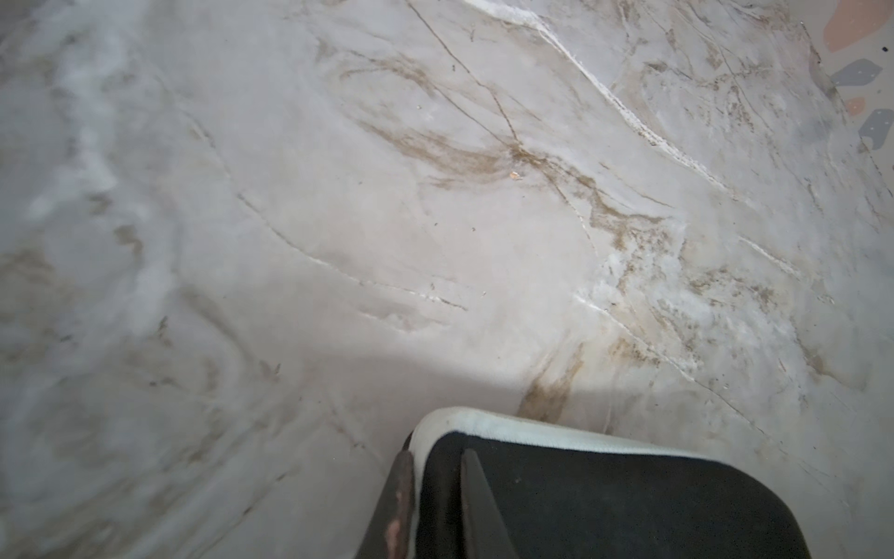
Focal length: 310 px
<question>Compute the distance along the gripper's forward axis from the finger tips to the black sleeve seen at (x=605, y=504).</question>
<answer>0.6 in</answer>
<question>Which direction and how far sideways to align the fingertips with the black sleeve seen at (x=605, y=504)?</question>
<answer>Right 2.6 in</answer>
